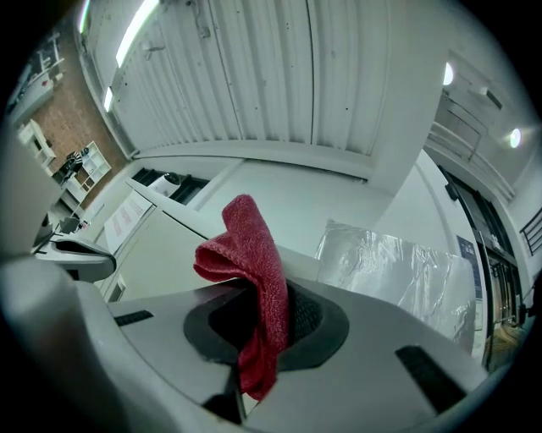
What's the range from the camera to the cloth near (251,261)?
Roughly 0.07 meters
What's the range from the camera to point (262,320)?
Roughly 0.07 meters
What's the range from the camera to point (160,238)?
Roughly 0.17 meters
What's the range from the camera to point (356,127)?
Roughly 0.72 meters
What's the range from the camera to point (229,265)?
Roughly 0.08 meters
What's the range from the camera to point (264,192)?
Roughly 0.90 meters
